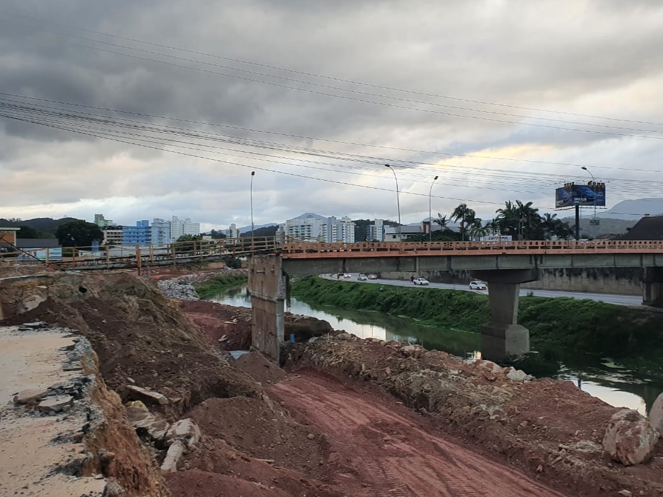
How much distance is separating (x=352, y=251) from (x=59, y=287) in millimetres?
18773

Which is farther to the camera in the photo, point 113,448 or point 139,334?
point 139,334

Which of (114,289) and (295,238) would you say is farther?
(295,238)

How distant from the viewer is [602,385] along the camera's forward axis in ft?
104

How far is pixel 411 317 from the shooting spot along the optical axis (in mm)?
62289

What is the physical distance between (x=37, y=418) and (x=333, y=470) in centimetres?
857

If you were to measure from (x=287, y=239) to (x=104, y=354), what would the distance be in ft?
61.0

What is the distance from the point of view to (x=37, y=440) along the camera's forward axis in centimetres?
625

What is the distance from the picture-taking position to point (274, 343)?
31.3 meters

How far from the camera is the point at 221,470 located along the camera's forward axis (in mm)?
10719

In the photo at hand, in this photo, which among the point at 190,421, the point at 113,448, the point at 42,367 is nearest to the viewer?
the point at 113,448

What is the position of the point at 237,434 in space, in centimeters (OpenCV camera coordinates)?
(-260, 520, 1369)

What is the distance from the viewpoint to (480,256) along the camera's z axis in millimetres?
37799

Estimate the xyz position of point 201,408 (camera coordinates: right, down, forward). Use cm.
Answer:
(-372, 462, 1422)

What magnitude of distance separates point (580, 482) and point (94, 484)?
12.7m

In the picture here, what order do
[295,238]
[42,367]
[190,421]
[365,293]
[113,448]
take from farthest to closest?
[365,293]
[295,238]
[190,421]
[42,367]
[113,448]

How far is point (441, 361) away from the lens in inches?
958

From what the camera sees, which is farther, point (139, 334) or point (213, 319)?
point (213, 319)

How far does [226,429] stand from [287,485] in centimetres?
296

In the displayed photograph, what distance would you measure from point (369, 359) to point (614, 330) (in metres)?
28.7

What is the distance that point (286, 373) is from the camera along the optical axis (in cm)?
2678

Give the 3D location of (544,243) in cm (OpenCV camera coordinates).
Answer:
(1796, -40, 4022)

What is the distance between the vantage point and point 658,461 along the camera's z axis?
42.6ft
